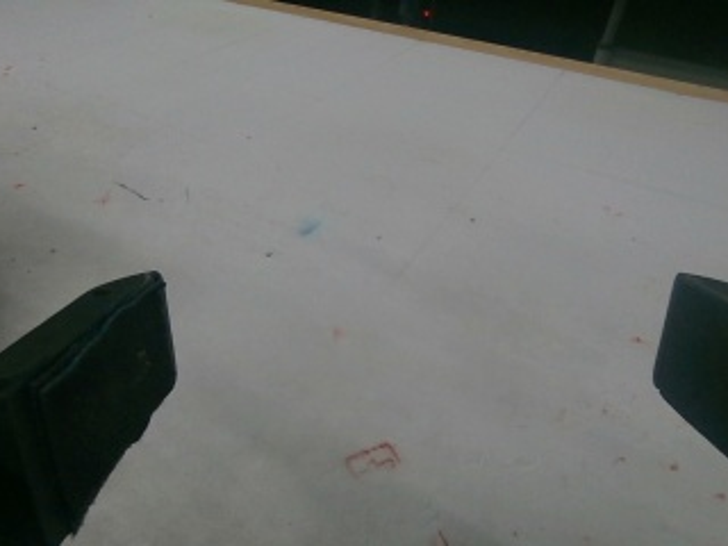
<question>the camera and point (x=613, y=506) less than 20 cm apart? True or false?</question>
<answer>true</answer>
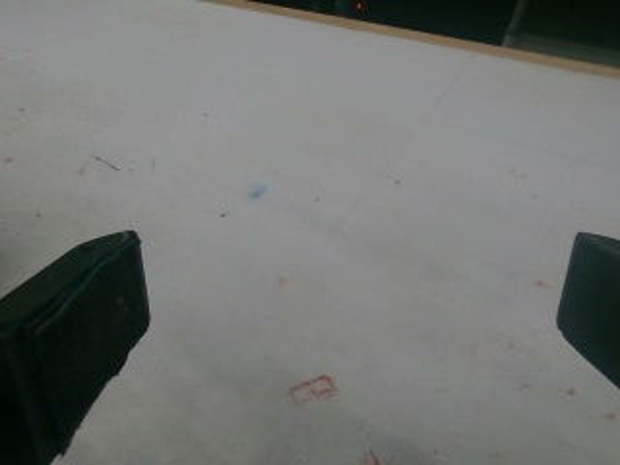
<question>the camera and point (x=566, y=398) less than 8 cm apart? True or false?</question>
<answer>false</answer>
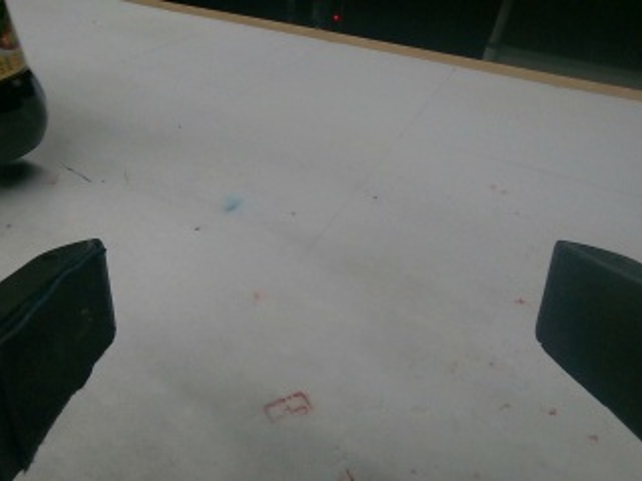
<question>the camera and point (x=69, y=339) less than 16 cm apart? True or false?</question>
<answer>true</answer>
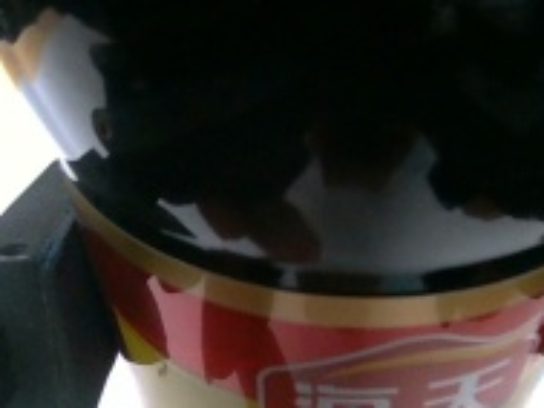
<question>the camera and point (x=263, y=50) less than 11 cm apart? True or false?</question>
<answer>true</answer>
